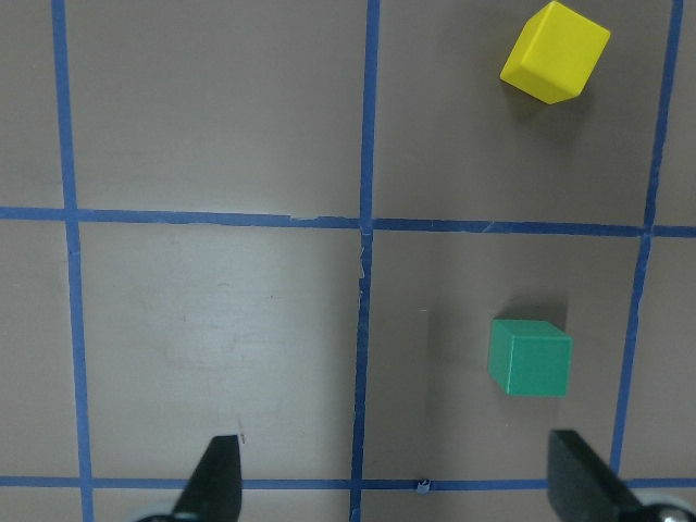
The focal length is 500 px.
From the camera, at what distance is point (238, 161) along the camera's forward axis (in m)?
0.410

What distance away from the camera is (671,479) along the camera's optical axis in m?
0.478

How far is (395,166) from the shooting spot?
1.367 feet

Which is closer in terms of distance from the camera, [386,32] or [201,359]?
[386,32]

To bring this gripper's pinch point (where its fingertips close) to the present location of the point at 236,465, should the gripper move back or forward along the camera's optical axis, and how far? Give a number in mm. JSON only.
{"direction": "back", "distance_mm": 20}

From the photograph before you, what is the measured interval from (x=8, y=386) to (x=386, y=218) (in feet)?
1.177

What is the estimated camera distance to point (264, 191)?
1.363 ft

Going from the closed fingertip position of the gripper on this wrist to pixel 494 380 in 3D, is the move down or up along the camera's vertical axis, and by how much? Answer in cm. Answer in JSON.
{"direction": "down", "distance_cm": 5.0}

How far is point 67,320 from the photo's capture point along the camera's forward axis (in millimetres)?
427

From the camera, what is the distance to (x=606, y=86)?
412 mm

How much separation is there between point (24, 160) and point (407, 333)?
346 mm

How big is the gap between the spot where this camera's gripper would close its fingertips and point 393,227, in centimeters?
27.9

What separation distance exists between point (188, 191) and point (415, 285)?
0.206m

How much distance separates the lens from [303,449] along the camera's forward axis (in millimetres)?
457

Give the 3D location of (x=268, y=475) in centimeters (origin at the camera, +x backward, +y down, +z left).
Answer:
(-46.0, 19.7, 7.7)

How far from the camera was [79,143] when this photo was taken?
1.320ft

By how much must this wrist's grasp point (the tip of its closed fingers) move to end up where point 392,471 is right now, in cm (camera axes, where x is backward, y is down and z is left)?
(-30.4, 13.7, -2.4)

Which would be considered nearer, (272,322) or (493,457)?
(272,322)

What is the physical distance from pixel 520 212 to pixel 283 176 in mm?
202

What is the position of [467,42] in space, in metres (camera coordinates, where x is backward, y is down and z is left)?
(-0.402, -0.174, -0.091)

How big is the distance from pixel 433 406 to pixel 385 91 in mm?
276

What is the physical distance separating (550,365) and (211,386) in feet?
0.939

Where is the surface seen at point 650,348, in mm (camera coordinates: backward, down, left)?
(-454, 80, -270)

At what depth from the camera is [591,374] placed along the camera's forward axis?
1.495ft

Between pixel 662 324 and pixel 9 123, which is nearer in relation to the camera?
pixel 9 123
